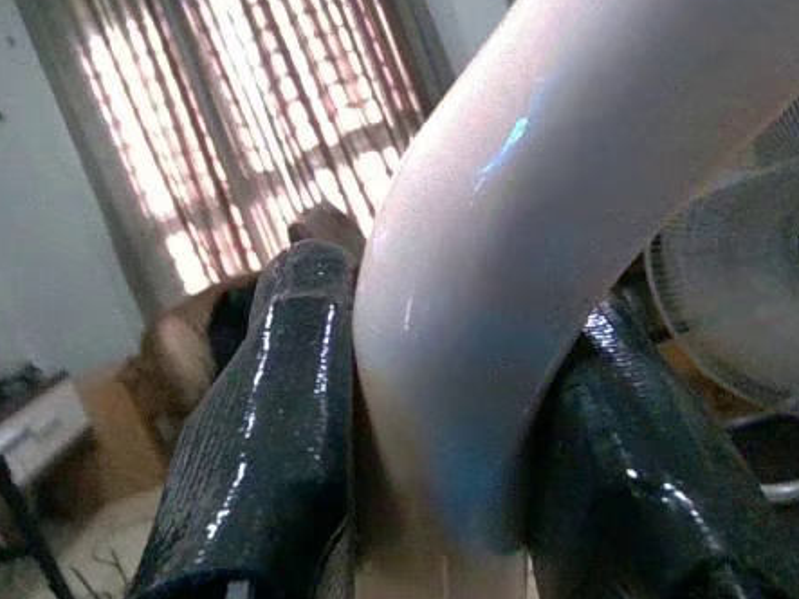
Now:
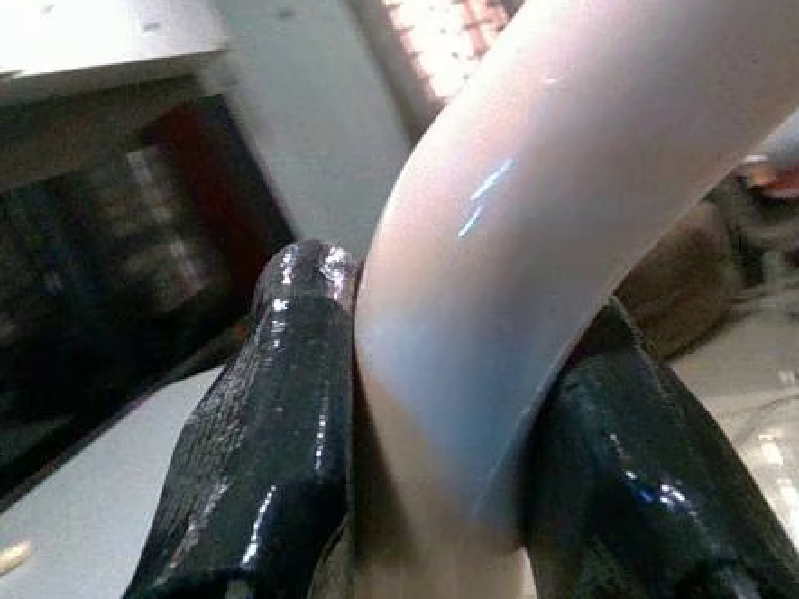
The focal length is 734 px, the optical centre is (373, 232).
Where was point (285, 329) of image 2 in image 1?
on the gripper
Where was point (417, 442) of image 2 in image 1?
moved
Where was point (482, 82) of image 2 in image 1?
on the gripper
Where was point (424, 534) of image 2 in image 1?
moved
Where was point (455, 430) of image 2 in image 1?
moved
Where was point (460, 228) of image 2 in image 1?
moved
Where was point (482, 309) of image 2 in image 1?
moved
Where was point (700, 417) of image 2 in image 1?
on the gripper
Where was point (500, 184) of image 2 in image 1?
moved
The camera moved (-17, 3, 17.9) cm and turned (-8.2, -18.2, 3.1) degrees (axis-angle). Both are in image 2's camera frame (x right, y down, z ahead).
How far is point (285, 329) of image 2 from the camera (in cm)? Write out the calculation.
Match in image 1: it moves with the camera, so can't triangulate
Depth by eye ≈ 6.9 cm
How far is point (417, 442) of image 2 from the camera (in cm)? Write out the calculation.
Match in image 1: it moved, so can't triangulate
Depth by eye ≈ 6.8 cm
